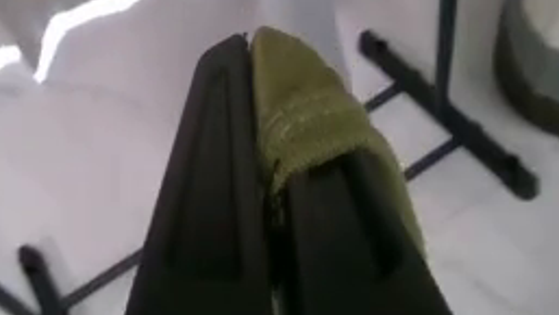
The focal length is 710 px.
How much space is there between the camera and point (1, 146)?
131.4 centimetres

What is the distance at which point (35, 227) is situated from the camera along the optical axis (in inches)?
48.19

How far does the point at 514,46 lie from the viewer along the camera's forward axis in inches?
42.12

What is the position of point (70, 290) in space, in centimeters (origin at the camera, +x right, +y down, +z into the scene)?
(-34.5, 21.8, 116.0)

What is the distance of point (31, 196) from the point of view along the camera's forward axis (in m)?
1.255

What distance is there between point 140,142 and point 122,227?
167mm

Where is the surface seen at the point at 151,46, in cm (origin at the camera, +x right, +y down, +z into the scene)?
(-25.7, -22.2, 138.4)

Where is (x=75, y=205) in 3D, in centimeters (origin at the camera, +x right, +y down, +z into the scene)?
(-36.3, 8.5, 123.4)

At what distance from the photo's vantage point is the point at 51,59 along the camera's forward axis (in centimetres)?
139.8

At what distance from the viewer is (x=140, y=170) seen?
1252 millimetres

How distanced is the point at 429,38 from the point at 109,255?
27.14 inches

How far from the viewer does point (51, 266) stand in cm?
118.1

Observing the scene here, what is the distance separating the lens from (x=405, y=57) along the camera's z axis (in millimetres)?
1295

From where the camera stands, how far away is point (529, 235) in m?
1.109
